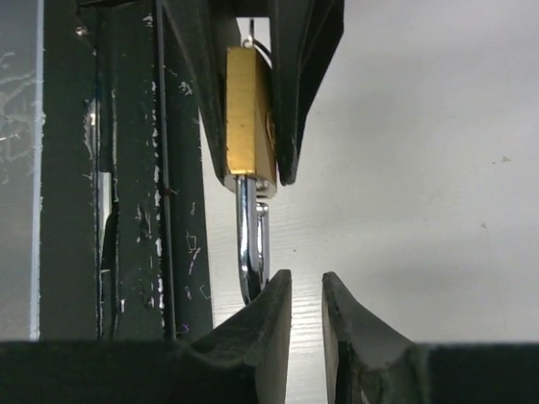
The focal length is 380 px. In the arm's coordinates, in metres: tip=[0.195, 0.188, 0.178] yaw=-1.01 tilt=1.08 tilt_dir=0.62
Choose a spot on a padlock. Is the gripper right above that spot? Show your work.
Padlock: at (250, 114)
Spot straight below the gripper: (332, 296)
Error right in the image: about -0.010 m
Error up in the image: about 0.045 m
Image right, in the arm's axes = (cos(yaw), sin(yaw)) = (cos(-1.01), sin(-1.01)) = (0.532, -0.847)
Image up, in the arm's axes = (-sin(yaw), cos(yaw)) = (0.847, 0.532)
Move = error right * image right + error up * image up = -0.010 * (0.532, -0.847) + 0.045 * (0.847, 0.532) = (0.033, 0.032) m
Target = tip + move = (0.195, 0.188) + (0.033, 0.032) = (0.228, 0.220) m
Distance to move = sqrt(0.033^2 + 0.032^2) = 0.046 m
Lined up (within 0.02 m)? 0.046 >= 0.02, so no
